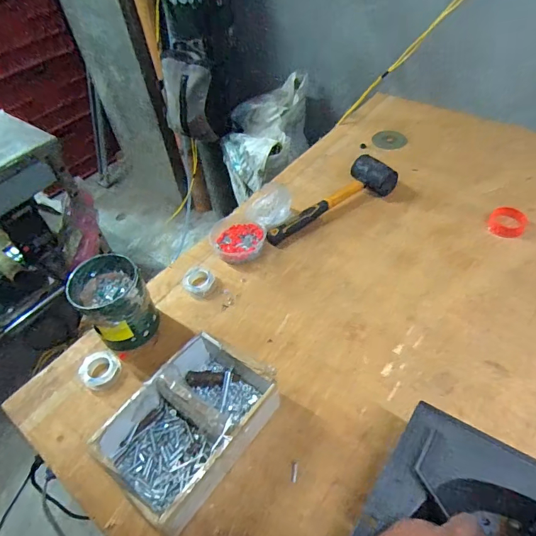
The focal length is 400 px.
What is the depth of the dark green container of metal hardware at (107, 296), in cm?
68.3
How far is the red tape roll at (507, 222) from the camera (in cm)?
80.5
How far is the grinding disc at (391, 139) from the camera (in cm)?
106.7
